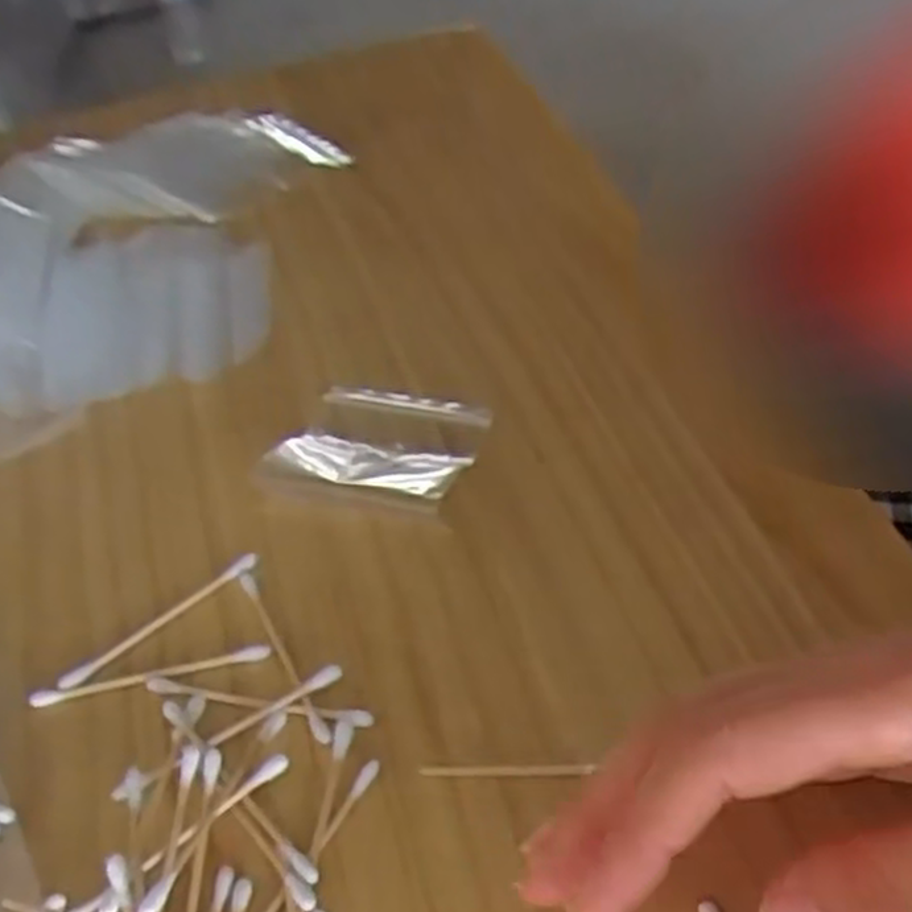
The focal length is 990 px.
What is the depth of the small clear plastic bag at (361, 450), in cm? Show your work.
Edges: (275, 443), (471, 469)
Physical size ≈ 6.9 cm
Size in the image = √((471 - 275)² + (469 - 443)²) = 198 px
Distance from the camera = focal length × physical size / size in the image = 990 × 6.9 / 198 = 34.5 cm
